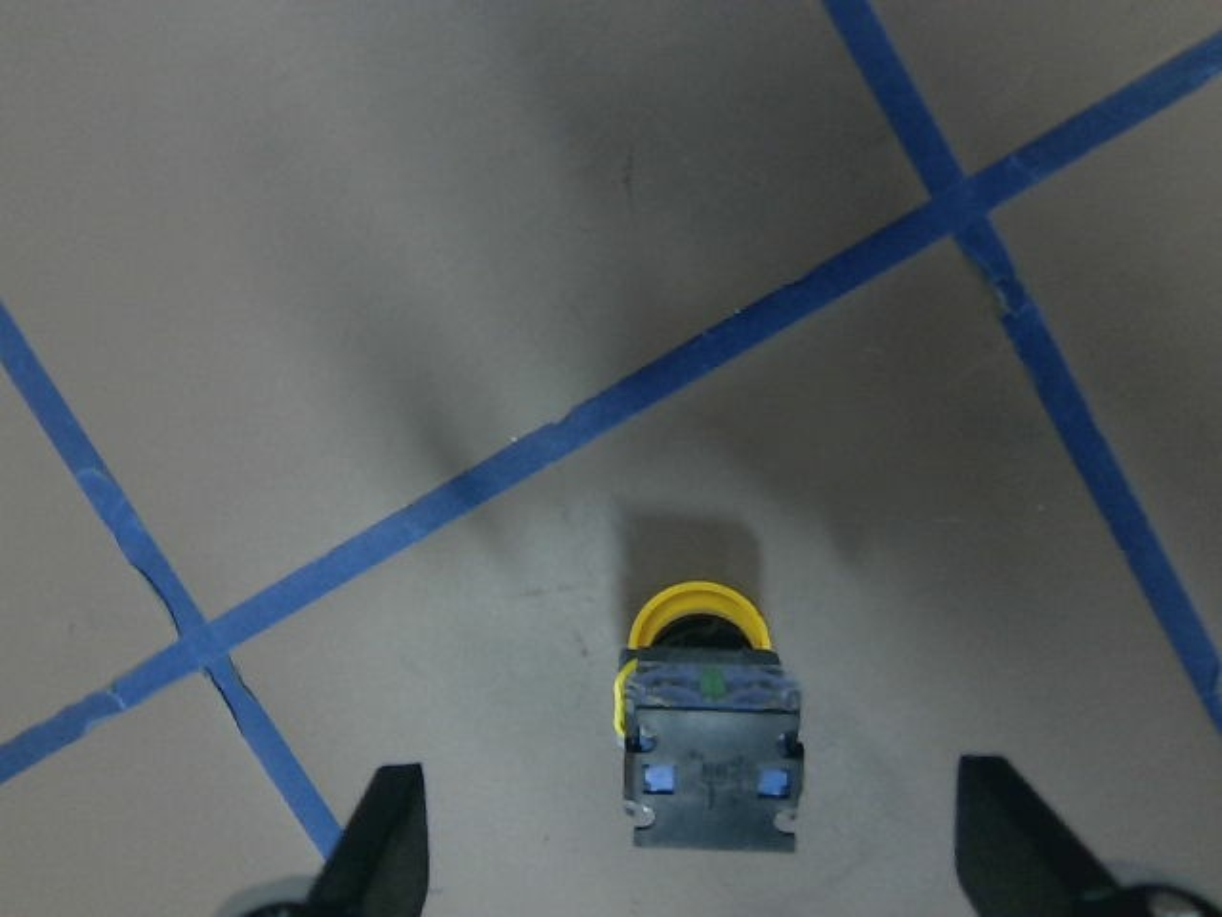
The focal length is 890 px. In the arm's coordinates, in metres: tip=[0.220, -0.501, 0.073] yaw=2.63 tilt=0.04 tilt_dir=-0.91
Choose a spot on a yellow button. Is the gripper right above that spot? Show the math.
Yellow button: pixel (703, 715)
Going straight down, the gripper lands at: (682, 742)
Error right in the picture: about 0.004 m
Error up in the picture: about 0.006 m
Picture right, in the arm's axes = (cos(yaw), sin(yaw)) = (cos(2.63), sin(2.63)) = (-0.872, 0.490)
Picture up, in the arm's axes = (-sin(yaw), cos(yaw)) = (-0.490, -0.872)
Move = error right * picture right + error up * picture up = 0.004 * (-0.872, 0.490) + 0.006 * (-0.490, -0.872) = (-0.006, -0.003) m
Target = tip + move = (0.220, -0.501) + (-0.006, -0.003) = (0.214, -0.504) m
Length of the move = sqrt((-0.006)^2 + (-0.003)^2) = 0.007 m
Lined up (within 0.02 m)? 0.007 < 0.02, so yes
